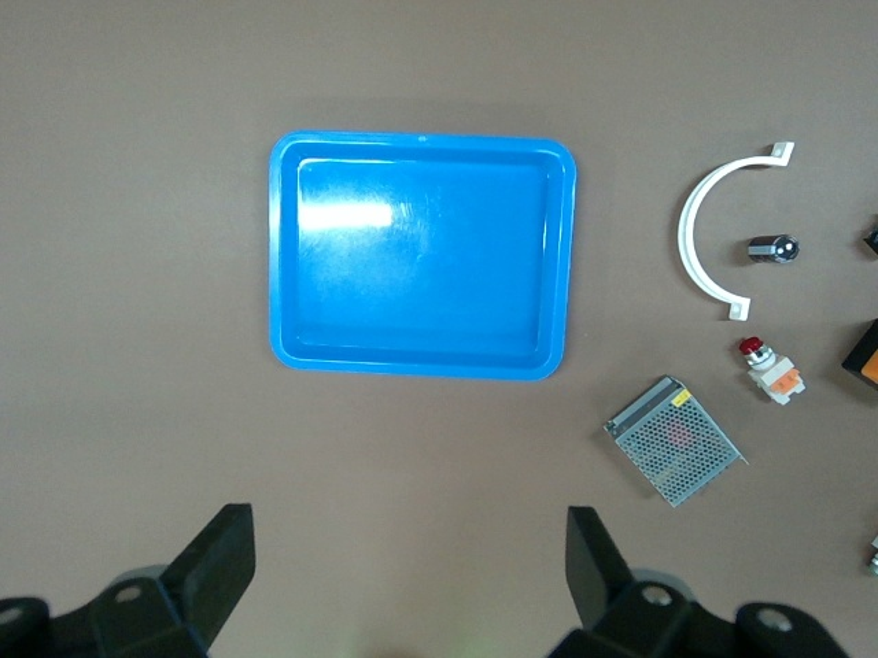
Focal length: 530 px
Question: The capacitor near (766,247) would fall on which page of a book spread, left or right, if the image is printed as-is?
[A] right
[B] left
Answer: A

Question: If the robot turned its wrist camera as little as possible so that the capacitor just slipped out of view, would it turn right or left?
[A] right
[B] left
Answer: B

